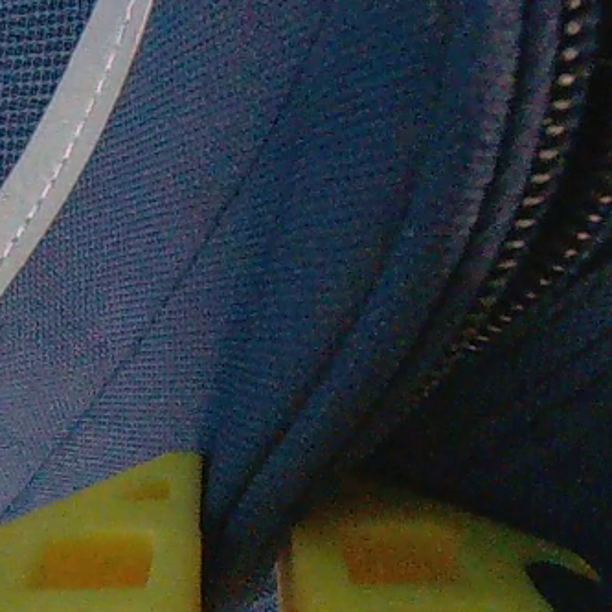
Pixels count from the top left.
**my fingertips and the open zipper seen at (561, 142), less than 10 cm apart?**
Yep.

